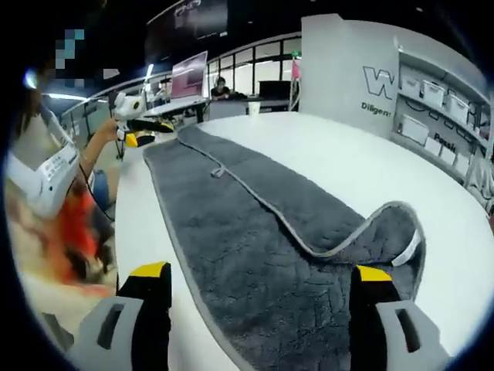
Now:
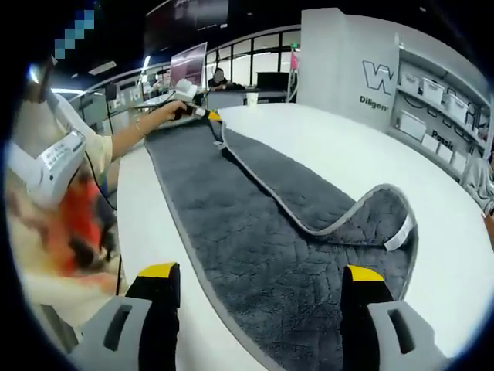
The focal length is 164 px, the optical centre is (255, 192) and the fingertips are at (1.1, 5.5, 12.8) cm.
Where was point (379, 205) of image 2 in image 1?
[387, 223]
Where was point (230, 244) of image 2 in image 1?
[227, 265]
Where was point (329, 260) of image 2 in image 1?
[332, 280]
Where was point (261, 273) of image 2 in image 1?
[259, 297]
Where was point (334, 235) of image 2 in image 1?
[338, 256]
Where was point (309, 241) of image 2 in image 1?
[311, 262]
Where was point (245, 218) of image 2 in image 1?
[244, 237]
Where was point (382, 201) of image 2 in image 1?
[390, 218]
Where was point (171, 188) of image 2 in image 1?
[168, 204]
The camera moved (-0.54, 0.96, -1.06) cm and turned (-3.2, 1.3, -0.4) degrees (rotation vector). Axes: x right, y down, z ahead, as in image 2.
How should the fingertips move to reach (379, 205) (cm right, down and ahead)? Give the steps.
Same point in image 1: (387, 223)
Lens distortion: too large to triangulate
Estimated depth ≈ 14.2 cm
Right of the camera ≈ 13.5 cm
Down from the camera ≈ 1.4 cm
From the fingertips = (right, down, depth) - fingertips = (13.5, 1.4, 14.2) - (1.1, 5.5, 12.8) = (12.4, -4.1, 1.4) cm
Between the fingers? no
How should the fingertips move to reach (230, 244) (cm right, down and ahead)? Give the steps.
Same point in image 1: (227, 265)
Lens distortion: too large to triangulate
Estimated depth ≈ 16.5 cm
Right of the camera ≈ -2.7 cm
Down from the camera ≈ 5.4 cm
From the fingertips = (right, down, depth) - fingertips = (-2.7, 5.4, 16.5) - (1.1, 5.5, 12.8) = (-3.8, -0.1, 3.7) cm
Between the fingers? no
